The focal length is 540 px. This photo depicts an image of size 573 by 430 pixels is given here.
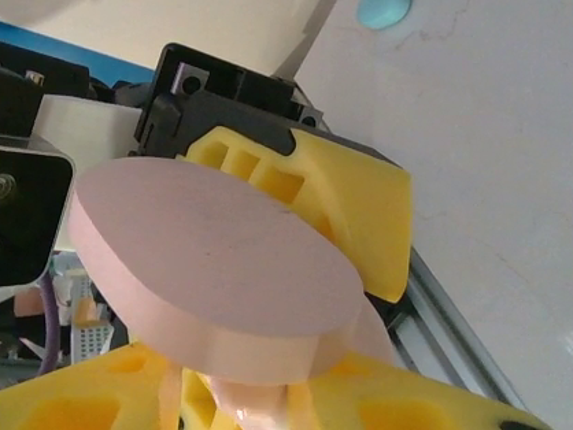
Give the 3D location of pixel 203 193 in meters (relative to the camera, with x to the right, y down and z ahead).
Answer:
(-0.016, -0.004, 0.099)

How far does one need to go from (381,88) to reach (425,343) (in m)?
0.250

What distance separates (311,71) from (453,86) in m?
0.233

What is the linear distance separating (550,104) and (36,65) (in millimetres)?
356

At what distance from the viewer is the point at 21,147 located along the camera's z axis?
5.07 inches

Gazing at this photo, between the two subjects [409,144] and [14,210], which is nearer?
[14,210]

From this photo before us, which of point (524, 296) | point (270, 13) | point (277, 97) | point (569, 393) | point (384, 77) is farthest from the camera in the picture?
point (270, 13)

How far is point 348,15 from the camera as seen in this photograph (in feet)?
2.028

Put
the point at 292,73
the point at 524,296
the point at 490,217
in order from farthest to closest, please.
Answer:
the point at 292,73, the point at 490,217, the point at 524,296

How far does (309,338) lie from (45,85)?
0.416ft

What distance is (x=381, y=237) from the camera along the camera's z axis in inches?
4.50

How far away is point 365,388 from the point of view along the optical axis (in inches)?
2.98

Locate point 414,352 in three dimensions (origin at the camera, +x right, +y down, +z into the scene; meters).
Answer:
(0.103, 0.111, 0.462)

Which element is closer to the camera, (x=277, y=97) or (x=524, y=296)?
(x=277, y=97)

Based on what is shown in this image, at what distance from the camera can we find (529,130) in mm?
405

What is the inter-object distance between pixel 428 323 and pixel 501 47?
0.229 meters

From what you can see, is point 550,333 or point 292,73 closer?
point 550,333

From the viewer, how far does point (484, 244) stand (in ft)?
1.386

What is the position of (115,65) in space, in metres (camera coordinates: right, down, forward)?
(-0.220, -0.194, 0.662)

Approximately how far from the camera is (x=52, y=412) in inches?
2.73

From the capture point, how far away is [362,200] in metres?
0.115

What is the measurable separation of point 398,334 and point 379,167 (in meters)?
0.380

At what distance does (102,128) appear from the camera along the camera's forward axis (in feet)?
0.532
